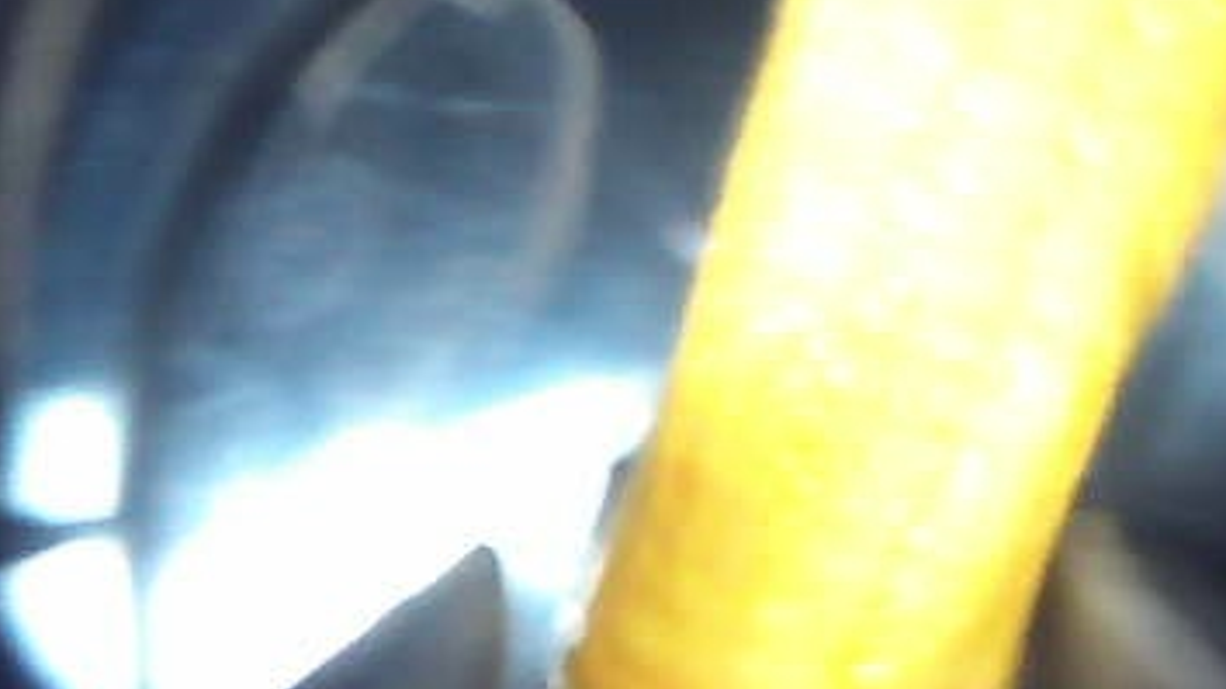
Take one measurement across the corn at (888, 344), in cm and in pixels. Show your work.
Real size ≈ 3.1 cm
Endpoints: (696, 263), (1098, 434)
Size in pixels = √((1098 − 696)² + (434 − 263)²) = 437 px
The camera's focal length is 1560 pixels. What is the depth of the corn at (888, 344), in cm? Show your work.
Distance = focal length × real size / size in pixels = 1560 × 3.1 / 437 = 11.1 cm
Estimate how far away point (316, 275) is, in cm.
17.1
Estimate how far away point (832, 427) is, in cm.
10.6
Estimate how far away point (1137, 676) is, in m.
0.12
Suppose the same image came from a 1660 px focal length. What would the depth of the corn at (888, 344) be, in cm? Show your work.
Distance = focal length × real size / size in pixels = 1660 × 3.1 / 437 = 11.8 cm
